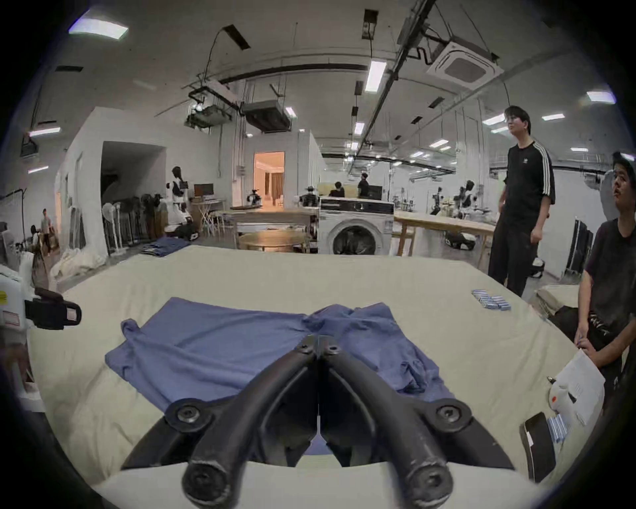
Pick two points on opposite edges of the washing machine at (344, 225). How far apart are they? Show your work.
Actual size ≈ 58.3 cm
Opposite edges: (318, 224), (392, 228)
Size in pixels = √((392 - 318)² + (228 - 224)²) = 74 px
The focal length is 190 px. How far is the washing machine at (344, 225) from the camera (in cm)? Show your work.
Distance = focal length × actual size / size in pixels = 190 × 58.3 / 74 = 149.7 cm
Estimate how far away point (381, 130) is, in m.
6.755
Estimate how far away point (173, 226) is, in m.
3.041
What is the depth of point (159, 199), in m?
2.793
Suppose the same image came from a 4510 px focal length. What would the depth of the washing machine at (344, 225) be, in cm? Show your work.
Distance = focal length × actual size / size in pixels = 4510 × 58.3 / 74 = 3553.1 cm
